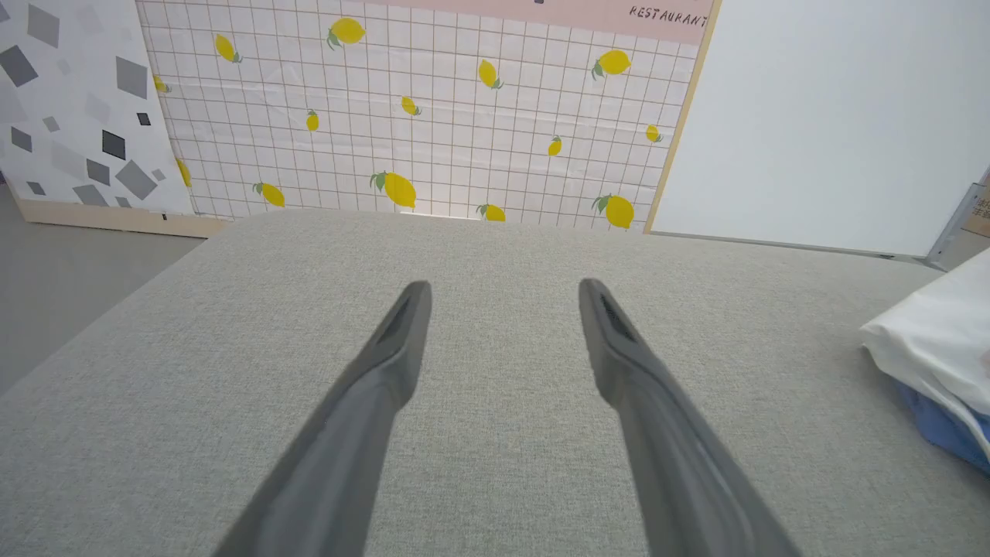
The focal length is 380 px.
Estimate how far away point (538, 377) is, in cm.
27.7
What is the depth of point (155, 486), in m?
0.194
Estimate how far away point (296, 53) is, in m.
0.844
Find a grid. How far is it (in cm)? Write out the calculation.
Pixel: (465, 149)
Edges: (163, 106), (676, 120)
Size in pixels = √((676 − 163)² + (120 − 106)²) = 513 px
Real size ≈ 125.5 cm
Distance = focal length × real size / size in pixels = 380 × 125.5 / 513 = 93.0 cm
